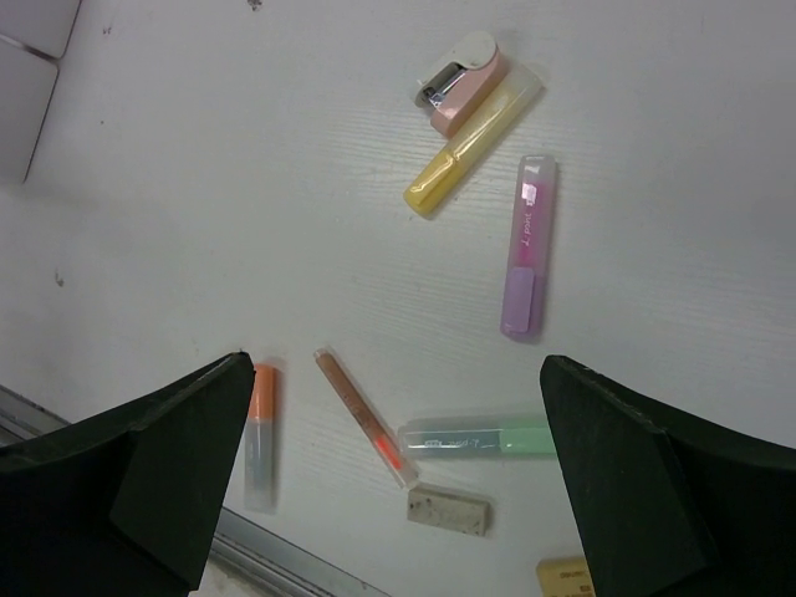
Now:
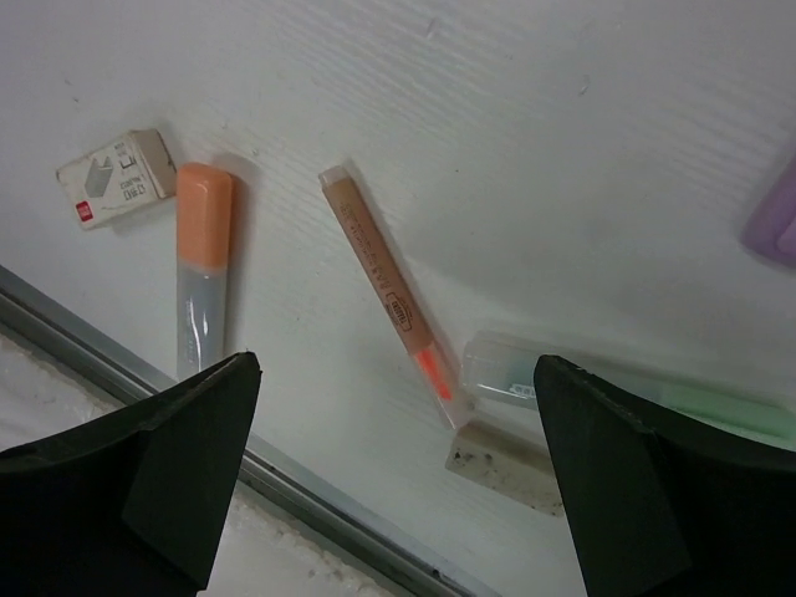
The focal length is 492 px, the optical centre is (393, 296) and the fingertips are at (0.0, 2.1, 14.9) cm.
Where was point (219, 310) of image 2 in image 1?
[268, 448]
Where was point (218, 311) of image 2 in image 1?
[267, 448]
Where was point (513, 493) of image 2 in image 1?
[448, 524]
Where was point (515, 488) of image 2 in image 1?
[449, 519]
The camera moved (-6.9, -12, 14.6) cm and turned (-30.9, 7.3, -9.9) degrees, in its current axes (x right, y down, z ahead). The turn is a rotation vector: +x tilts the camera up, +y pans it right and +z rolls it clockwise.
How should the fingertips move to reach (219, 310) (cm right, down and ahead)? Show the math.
In image 1: (268, 448)
Lens distortion: small
Without the rotation = (268, 448) rotated by (30.9, -7.3, 9.9) degrees = (197, 147)
Shift in y = 147 - 310 = -163 px
Pixels from centre = 147 - 296 = -149 px
Depth = (focal length × move down - pixels from centre × move ahead) / shift = (492 × (-12) - (-149) × 14.6) / (-163) = (-5904 - (-2175.4)) / (-163) = -3728.6 / (-163) = 22.9 cm
Right of the camera = (x - centre x) × depth / focal length = (219 - 393) × 22.9 / 492 = -8.1 cm
Down from the camera = (y - centre y) × depth / focal length = (310 - 296) × 22.9 / 492 = 0.7 cm
From the fingertips = (right, down, depth) - fingertips = (-8.1, 0.7, 22.9) - (0.0, 2.1, 14.9) = (-8.1, -1.4, 8.0) cm
Would closing now pinch that exact spot? no
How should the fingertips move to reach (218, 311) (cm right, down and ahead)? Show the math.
In image 1: (267, 448)
Lens distortion: small
Without the rotation = (267, 448) rotated by (30.9, -7.3, 9.9) degrees = (196, 146)
Shift in y = 146 - 311 = -165 px
Pixels from centre = 146 - 296 = -150 px
Depth = (focal length × move down - pixels from centre × move ahead) / shift = (492 × (-12) - (-150) × 14.6) / (-165) = (-5904 - (-2190)) / (-165) = -3714 / (-165) = 22.5 cm
Right of the camera = (x - centre x) × depth / focal length = (218 - 393) × 22.5 / 492 = -8.0 cm
Down from the camera = (y - centre y) × depth / focal length = (311 - 296) × 22.5 / 492 = 0.7 cm
From the fingertips = (right, down, depth) - fingertips = (-8.0, 0.7, 22.5) - (0.0, 2.1, 14.9) = (-8.0, -1.4, 7.6) cm
Would closing now pinch that exact spot? no
